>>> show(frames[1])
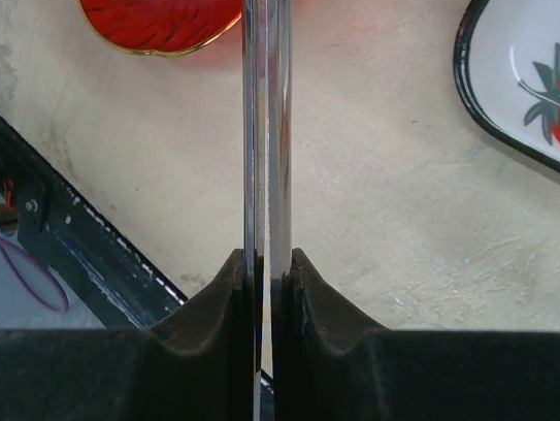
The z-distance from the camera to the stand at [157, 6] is 0.284m.
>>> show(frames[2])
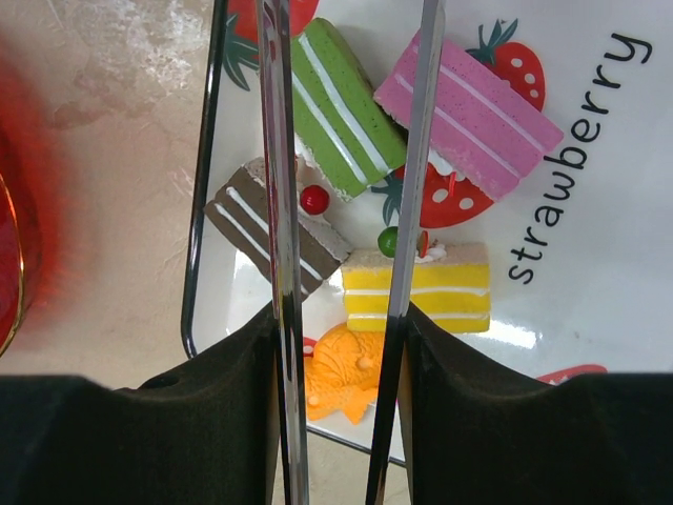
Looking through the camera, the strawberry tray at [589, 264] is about 0.186m away.
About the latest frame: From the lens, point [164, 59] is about 0.201m away.
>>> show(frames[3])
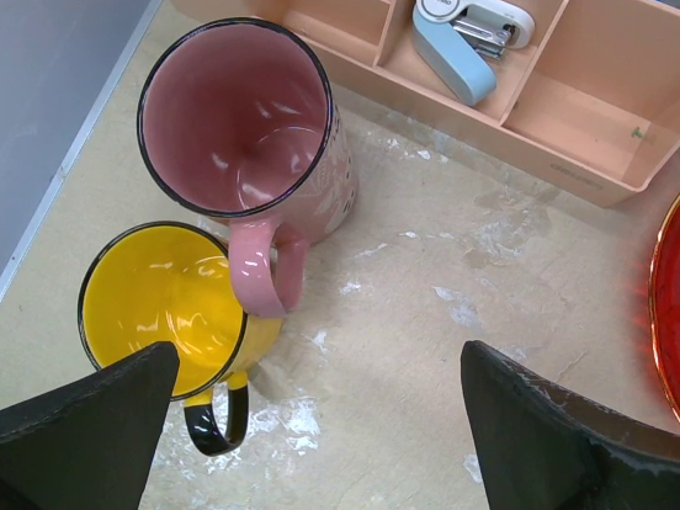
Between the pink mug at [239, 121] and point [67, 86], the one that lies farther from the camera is point [67, 86].
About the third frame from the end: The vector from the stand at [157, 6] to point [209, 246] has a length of 0.181m.
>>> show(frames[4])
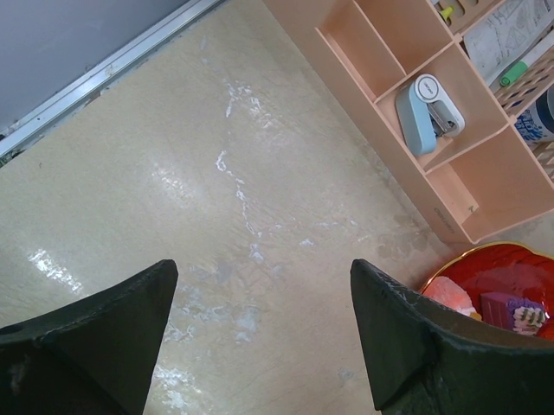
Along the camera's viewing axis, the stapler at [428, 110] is 0.301m out.
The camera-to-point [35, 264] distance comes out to 0.266m.
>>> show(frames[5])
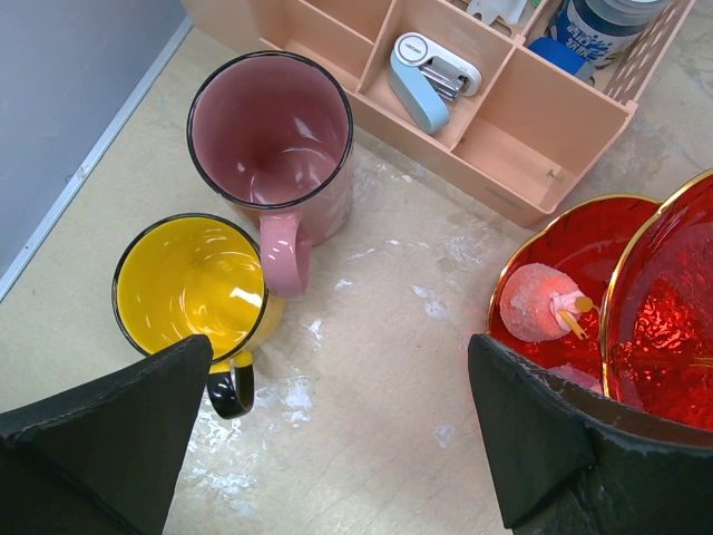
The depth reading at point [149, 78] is 0.374m.
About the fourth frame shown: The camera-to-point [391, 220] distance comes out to 0.340m.
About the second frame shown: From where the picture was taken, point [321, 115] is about 0.163m away.
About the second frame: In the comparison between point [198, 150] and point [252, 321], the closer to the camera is point [252, 321].
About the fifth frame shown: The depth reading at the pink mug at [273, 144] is 0.312m.
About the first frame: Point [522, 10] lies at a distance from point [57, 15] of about 0.369m.
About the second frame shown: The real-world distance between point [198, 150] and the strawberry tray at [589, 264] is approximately 0.190m.
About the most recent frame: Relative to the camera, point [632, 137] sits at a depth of 0.356m.
